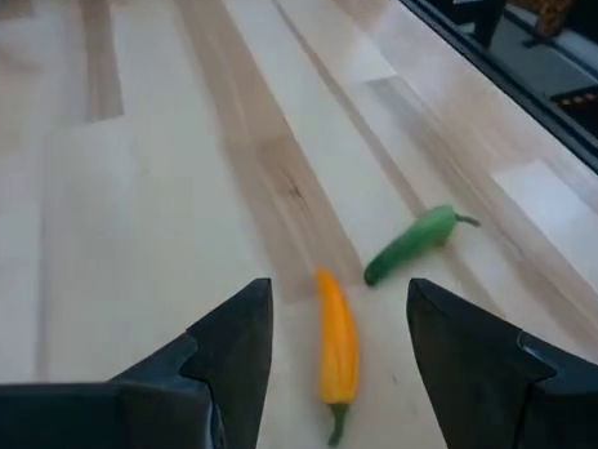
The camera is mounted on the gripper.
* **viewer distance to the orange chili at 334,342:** 15.6 cm
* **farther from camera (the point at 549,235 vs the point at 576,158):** the point at 576,158
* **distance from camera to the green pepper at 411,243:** 18.5 cm
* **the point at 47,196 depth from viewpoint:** 21.0 cm
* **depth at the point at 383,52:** 29.9 cm
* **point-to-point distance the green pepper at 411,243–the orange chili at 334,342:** 5.9 cm
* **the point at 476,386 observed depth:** 7.1 cm
